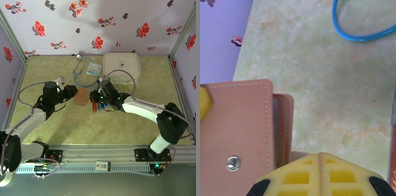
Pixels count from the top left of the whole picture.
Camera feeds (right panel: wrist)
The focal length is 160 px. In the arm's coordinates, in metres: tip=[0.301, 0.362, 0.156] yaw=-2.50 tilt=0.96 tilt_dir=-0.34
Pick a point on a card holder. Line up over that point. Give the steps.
Card holder: at (233, 122)
Spot straight below the gripper: (389, 152)
Offset right in the picture ≈ -0.039 m
Offset up in the picture ≈ 0.023 m
Picture right, in the arm's axes = (cos(yaw), sin(yaw)) = (cos(-2.50), sin(-2.50)) = (-0.801, -0.598)
Picture up, in the arm's axes = (-sin(yaw), cos(yaw)) = (0.598, -0.801)
Move = offset right × picture right + offset up × picture up = -0.039 × (-0.801, -0.598) + 0.023 × (0.598, -0.801) = (0.045, 0.005) m
New position = tip + move = (0.301, 0.362) + (0.045, 0.005) = (0.346, 0.367) m
Distance to move = √(0.045² + 0.005²) = 0.045 m
Already lined up (within 0.02 m)? 0.045 ≥ 0.02, so no
